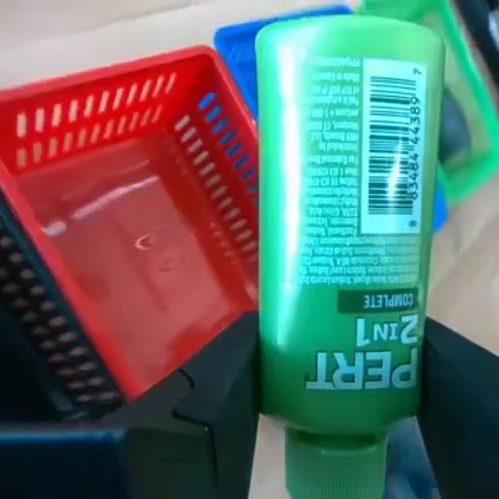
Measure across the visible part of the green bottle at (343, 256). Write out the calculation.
Real size ≈ 3.2 cm
Edge pixels: (259, 256), (430, 256)
Size in pixels = 430 - 259 = 171 px
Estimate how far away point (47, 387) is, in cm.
19.3
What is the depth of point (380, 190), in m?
0.076
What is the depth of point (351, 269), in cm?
7.7
